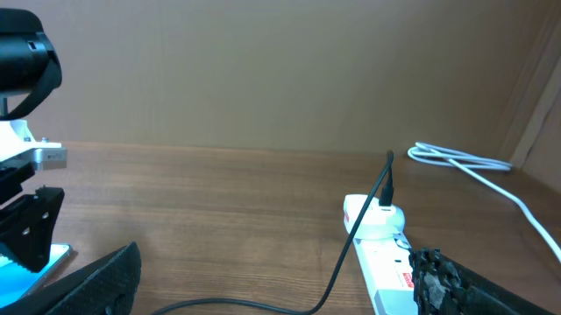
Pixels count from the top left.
**Question:** Left or right of the gripper: the phone near x=20, y=281?
**Answer:** Left

**Question:** Gripper frame: the phone near x=20, y=281's up/down offset from the tool axis?
**Answer:** 6.5 inches down

**Question:** What's the remaining forward stroke to the phone near x=20, y=281?
**Answer:** About 5.4 inches

